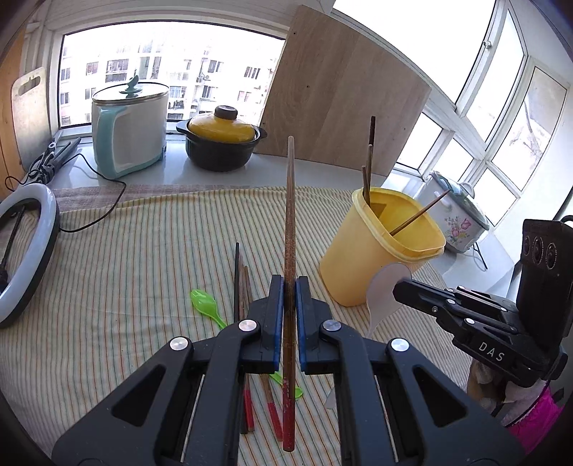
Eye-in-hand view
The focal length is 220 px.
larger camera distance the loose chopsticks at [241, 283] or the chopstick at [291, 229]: loose chopsticks
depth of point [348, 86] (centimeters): 49.1
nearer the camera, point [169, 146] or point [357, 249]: point [357, 249]
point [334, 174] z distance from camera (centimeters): 62.7
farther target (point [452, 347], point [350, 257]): point [452, 347]
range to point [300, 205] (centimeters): 44.2
